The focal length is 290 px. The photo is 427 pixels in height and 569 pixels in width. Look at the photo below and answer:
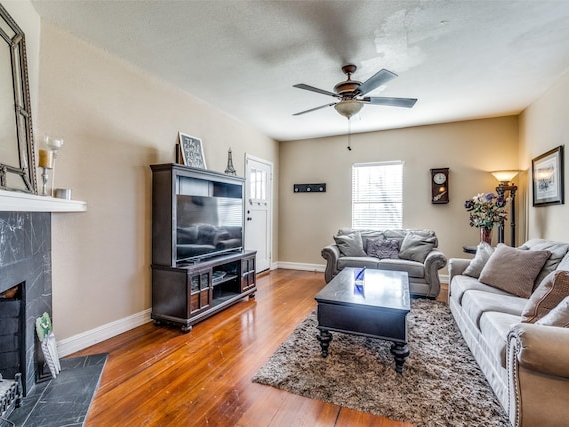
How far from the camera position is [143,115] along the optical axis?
3.05m

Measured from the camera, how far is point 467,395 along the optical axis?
1.78 meters

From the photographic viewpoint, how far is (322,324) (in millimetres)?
2298

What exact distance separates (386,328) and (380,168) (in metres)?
3.62

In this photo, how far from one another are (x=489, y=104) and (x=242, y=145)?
3.62 metres

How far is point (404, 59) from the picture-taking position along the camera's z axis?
108 inches

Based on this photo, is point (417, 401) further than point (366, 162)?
No

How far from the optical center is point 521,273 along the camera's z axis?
243cm

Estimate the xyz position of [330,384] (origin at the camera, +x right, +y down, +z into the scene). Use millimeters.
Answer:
(310, 1151, 1930)

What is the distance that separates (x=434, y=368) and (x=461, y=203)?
3.31 m

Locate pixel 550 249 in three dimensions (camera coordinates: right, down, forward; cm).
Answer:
(232, 31, 248)

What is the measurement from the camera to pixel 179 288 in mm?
2869

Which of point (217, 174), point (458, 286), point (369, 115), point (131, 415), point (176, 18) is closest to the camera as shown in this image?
point (131, 415)

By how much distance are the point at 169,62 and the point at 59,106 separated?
105cm

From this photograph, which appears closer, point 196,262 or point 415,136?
point 196,262

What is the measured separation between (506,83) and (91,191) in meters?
4.50

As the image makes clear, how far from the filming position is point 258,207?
529cm

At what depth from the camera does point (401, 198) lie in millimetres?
5002

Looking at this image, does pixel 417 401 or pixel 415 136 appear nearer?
pixel 417 401

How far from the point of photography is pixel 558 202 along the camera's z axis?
3.12 meters

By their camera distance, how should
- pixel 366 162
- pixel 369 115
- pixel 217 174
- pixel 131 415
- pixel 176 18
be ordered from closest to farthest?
pixel 131 415 → pixel 176 18 → pixel 217 174 → pixel 369 115 → pixel 366 162

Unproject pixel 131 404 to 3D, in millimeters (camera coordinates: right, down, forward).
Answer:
(-933, 1165, 1759)

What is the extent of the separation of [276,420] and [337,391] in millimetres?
458
